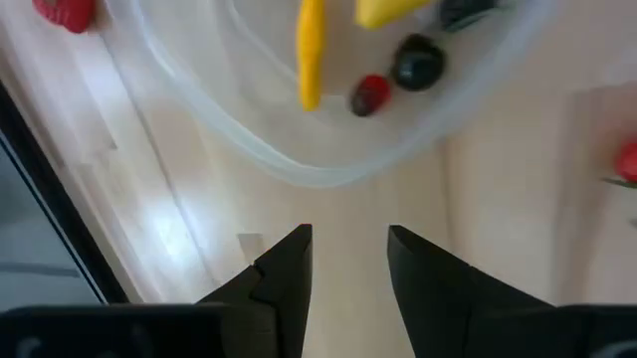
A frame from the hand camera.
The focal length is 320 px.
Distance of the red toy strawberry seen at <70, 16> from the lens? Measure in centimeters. 20.0 centimeters
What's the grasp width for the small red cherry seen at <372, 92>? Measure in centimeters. 1.6 centimeters
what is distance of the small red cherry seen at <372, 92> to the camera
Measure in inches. 6.1 inches
